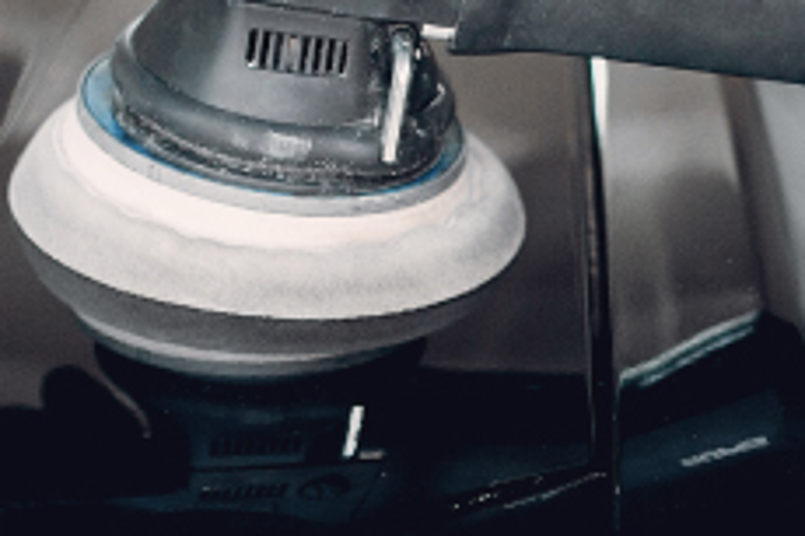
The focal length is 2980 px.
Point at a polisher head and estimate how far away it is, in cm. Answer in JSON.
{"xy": [264, 190], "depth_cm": 91.9}
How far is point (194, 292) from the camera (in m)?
0.906
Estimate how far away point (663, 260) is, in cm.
91.2
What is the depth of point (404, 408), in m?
0.865
